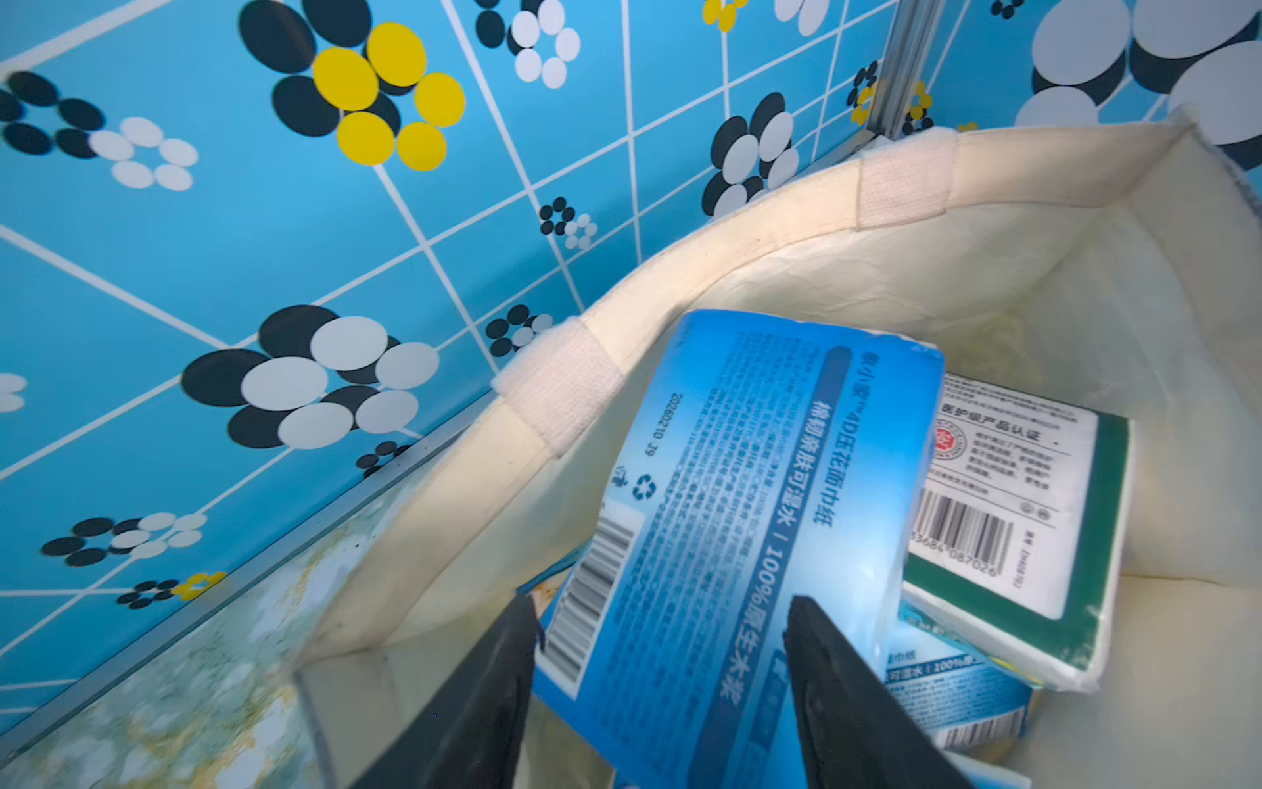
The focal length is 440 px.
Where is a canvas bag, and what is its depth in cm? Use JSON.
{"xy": [1062, 253], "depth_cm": 19.1}
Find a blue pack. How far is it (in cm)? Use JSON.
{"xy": [769, 475], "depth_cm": 13.2}
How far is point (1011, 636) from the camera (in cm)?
14.4
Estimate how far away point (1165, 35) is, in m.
0.390
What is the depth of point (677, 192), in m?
0.501
